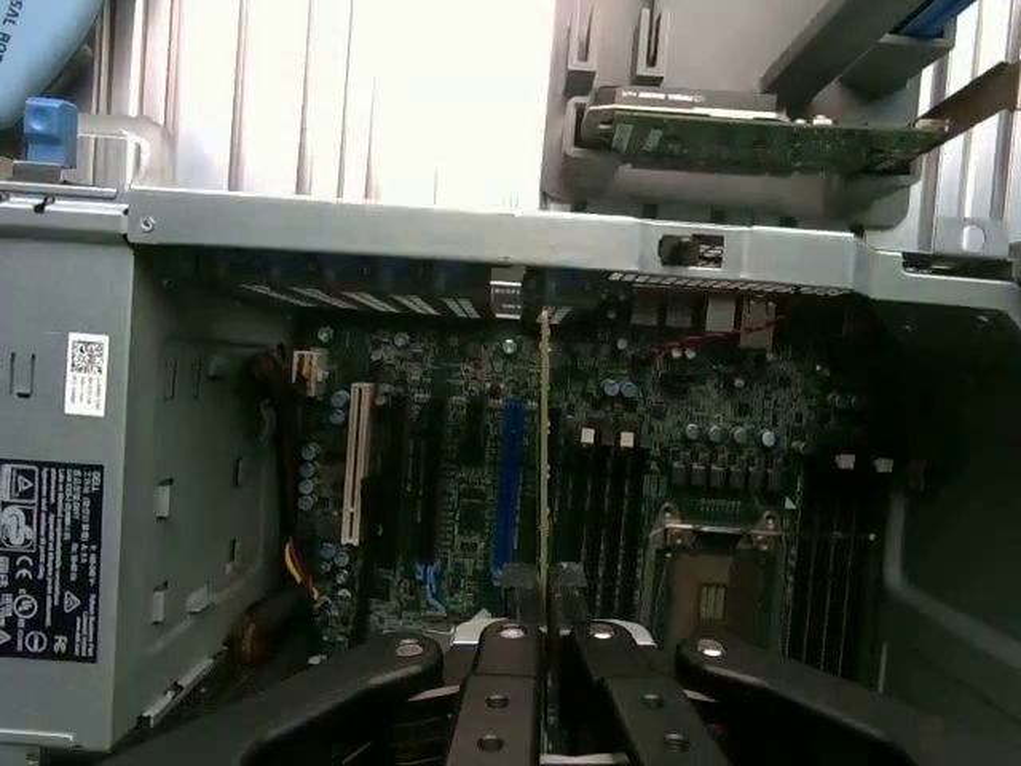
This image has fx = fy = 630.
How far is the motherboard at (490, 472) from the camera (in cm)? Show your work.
True size ≈ 27.3 cm
Edges: (300, 472), (801, 472)
Apparent size = 801 − 300 = 501 px
Distance = focal length × true size / apparent size = 630 × 27.3 / 501 = 34.3 cm
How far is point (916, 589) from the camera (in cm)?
32.2
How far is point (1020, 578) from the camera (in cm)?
25.9
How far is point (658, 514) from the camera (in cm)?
34.4
